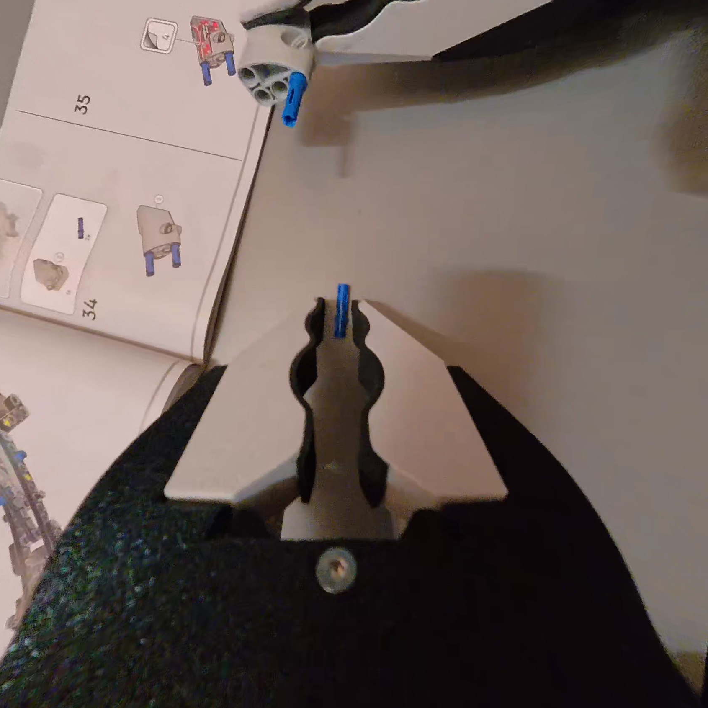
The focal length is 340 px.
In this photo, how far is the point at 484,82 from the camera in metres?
0.152

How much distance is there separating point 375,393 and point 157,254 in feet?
0.399

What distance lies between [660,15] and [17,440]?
0.333 m

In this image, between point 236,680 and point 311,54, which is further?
point 311,54

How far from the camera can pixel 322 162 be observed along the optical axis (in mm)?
153

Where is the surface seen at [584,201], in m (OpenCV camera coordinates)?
(0.103, -0.069, 0.153)

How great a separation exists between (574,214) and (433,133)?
0.240 ft

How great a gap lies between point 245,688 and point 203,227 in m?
0.157

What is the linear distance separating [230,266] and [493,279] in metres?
0.121

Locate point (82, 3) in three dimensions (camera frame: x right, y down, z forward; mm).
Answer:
(-133, -172, 150)

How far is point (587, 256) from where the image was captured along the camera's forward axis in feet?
0.502

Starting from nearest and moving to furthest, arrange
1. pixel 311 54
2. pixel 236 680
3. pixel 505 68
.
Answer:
pixel 236 680, pixel 311 54, pixel 505 68

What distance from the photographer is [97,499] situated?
62 millimetres

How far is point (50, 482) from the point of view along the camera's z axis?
0.140 meters

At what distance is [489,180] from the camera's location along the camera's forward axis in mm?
153

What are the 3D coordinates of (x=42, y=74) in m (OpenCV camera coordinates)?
(-0.152, -0.136, 0.150)

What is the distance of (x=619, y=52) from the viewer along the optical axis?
15.1cm

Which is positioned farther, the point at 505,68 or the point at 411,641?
the point at 505,68

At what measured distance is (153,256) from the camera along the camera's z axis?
0.148m

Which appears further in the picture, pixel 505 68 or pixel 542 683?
pixel 505 68

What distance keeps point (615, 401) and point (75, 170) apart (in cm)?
26.9

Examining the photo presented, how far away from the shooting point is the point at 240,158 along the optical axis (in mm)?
151

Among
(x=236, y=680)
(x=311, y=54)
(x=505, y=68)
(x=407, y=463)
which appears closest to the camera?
(x=236, y=680)
